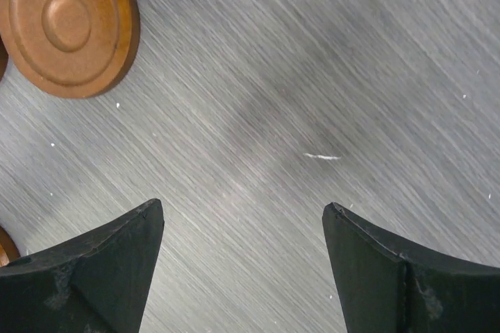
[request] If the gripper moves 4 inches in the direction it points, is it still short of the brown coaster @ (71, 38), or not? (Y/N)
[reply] Y
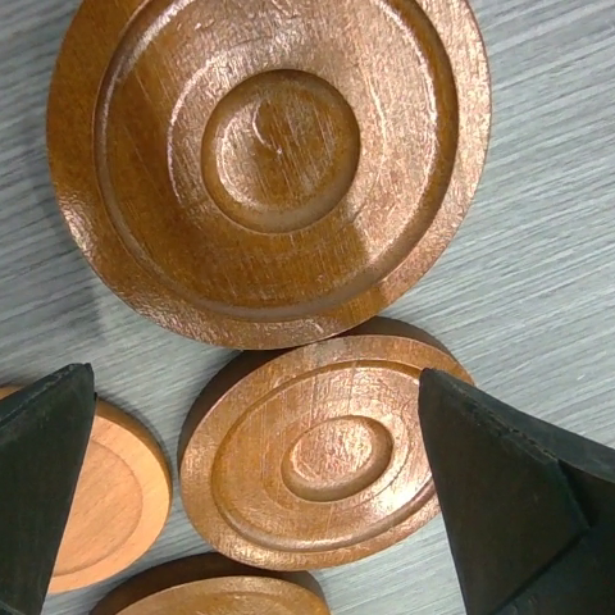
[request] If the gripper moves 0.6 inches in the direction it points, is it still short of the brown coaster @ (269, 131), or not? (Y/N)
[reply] Y
